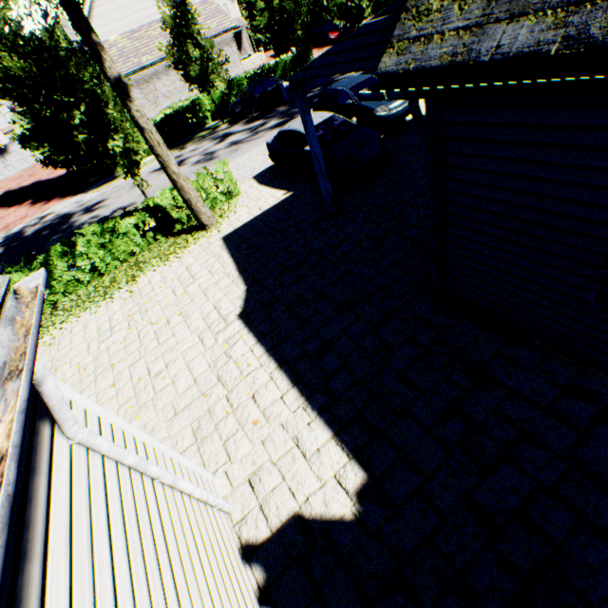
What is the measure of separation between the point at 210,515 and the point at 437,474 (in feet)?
9.05

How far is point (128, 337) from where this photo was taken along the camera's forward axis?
7613 millimetres

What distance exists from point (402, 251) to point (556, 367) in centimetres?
348

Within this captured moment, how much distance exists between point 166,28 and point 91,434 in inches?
1031

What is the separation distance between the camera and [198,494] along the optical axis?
3.48 metres

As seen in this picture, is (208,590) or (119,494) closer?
(119,494)

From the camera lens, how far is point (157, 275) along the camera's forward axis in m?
9.45

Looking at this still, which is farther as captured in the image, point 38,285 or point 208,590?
point 38,285

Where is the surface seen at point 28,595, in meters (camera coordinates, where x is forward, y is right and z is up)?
(1.46, -1.32, -1.40)

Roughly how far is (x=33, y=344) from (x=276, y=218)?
26.8 ft

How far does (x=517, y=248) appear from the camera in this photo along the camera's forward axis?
373cm

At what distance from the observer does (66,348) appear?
26.9ft

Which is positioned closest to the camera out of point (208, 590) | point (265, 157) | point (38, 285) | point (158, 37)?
point (208, 590)

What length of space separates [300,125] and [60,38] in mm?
8226

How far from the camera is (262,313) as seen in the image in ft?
21.8

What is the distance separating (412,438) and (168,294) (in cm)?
717

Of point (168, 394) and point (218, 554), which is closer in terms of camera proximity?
point (218, 554)

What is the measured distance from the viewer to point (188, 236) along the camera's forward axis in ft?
35.5

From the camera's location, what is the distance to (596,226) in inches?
115

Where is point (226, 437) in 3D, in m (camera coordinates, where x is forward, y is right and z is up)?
(4.84, -1.23, -2.12)

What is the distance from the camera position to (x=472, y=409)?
398cm

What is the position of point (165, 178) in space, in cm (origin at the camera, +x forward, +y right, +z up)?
(1759, -800, 728)

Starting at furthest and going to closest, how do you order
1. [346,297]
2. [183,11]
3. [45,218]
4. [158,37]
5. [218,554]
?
1. [158,37]
2. [45,218]
3. [183,11]
4. [346,297]
5. [218,554]
